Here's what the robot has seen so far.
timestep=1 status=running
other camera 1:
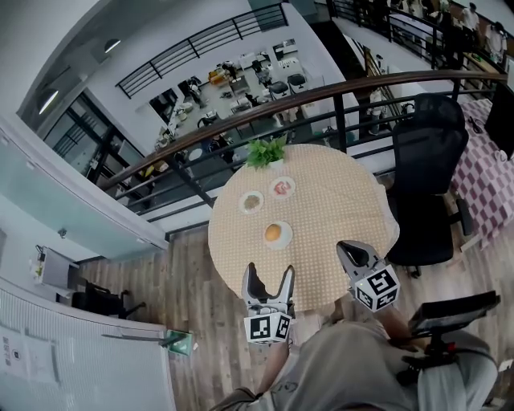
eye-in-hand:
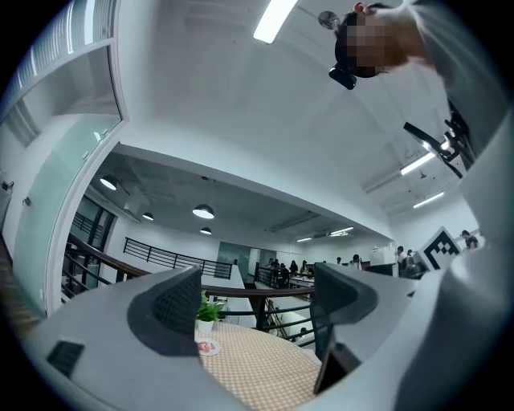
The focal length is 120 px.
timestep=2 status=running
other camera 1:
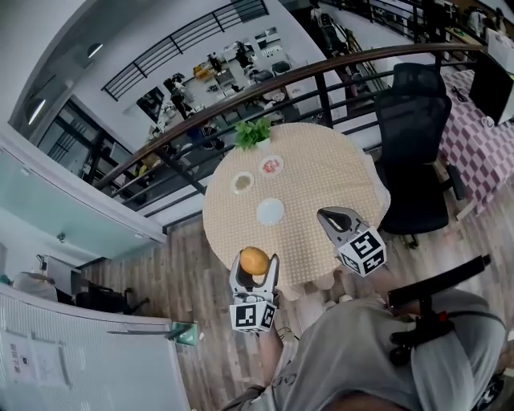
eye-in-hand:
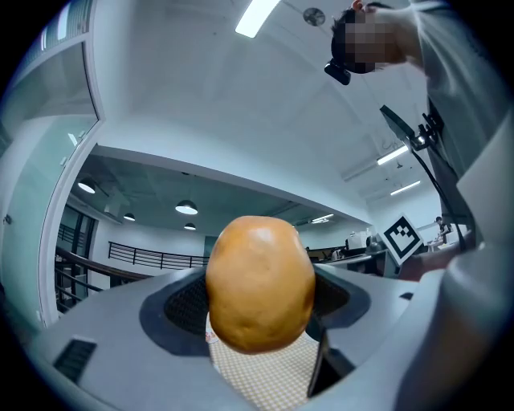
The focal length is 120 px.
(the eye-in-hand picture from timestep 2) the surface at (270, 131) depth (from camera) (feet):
7
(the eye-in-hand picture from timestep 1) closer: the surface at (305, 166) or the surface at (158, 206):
surface at (305, 166)
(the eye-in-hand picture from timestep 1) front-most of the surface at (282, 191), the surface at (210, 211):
surface at (282, 191)
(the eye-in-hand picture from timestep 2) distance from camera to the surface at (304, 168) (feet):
8
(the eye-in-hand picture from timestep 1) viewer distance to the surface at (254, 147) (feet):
6
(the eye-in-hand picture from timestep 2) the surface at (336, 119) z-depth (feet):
7
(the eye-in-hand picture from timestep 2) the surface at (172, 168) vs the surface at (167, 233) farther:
surface at (167, 233)
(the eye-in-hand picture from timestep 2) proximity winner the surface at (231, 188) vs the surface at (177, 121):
surface at (177, 121)
